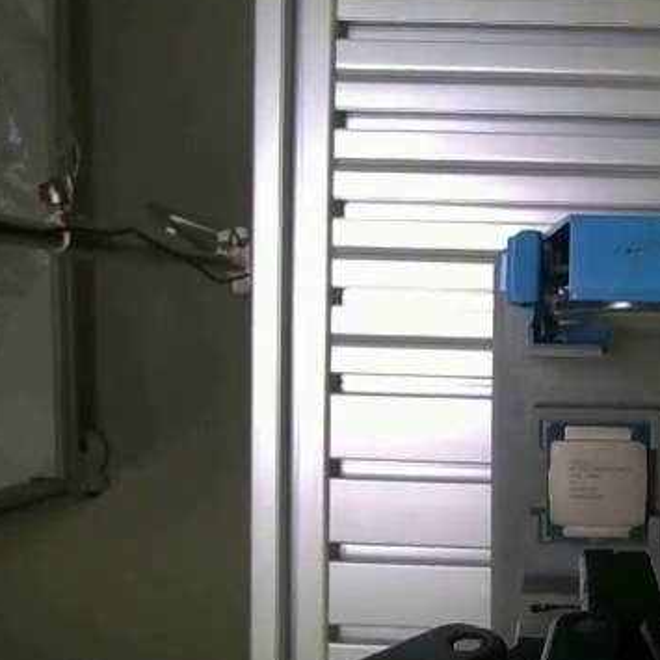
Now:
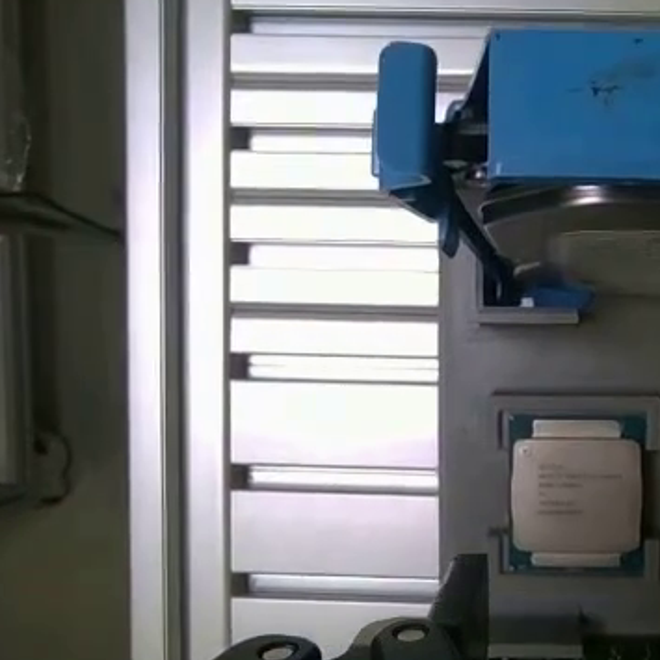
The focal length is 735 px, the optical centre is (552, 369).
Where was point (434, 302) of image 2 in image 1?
[489, 334]
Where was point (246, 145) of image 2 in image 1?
[345, 214]
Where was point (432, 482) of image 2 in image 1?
[486, 473]
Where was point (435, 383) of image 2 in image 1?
[490, 397]
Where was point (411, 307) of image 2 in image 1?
[472, 339]
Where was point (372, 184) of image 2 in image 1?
[442, 244]
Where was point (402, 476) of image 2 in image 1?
[461, 469]
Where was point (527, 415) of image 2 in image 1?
[561, 422]
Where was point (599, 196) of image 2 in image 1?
[627, 304]
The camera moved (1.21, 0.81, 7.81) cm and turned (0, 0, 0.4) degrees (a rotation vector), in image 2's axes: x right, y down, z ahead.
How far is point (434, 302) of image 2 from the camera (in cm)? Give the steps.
Same point in image 1: (489, 334)
Lens distortion: small
With the camera's turn undone = (489, 334) rotated by (0, 0, -0.4) degrees = (489, 334)
Disparity in x = 489 - 434 = 55 px
Pixels from centre = 489 - 552 = -63 px
Depth = (focal length * move right - pixels from centre * move ahead) / disparity = (735 * 1.21 - (-63) * 7.81) / 55 = (889.35 - (-492.03)) / 55 = 1381.38 / 55 = 25.1 cm
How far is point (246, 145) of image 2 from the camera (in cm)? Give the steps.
Same point in image 1: (345, 214)
Lens distortion: small
With the camera's turn undone = (345, 214) rotated by (0, 0, -0.4) degrees = (344, 215)
Disparity in x = 344 - 246 = 98 px
Pixels from centre = 344 - 552 = -208 px
Depth = (focal length * move right - pixels from centre * move ahead) / disparity = (735 * 1.21 - (-208) * 7.81) / 98 = (889.35 - (-1624.48)) / 98 = 2513.83 / 98 = 25.7 cm
